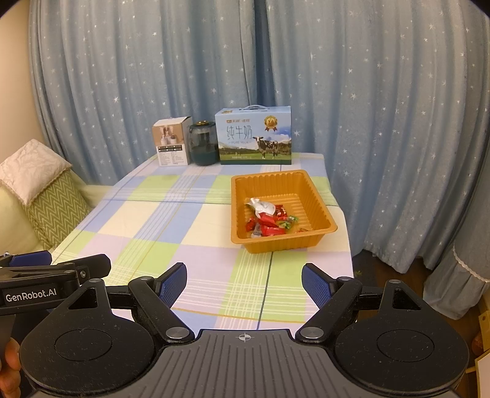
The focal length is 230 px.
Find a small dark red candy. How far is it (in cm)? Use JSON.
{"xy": [268, 231], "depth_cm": 49.1}
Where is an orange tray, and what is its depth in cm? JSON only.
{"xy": [293, 189], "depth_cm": 67.0}
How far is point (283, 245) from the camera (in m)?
0.481
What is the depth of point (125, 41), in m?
0.804
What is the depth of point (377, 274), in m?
1.254
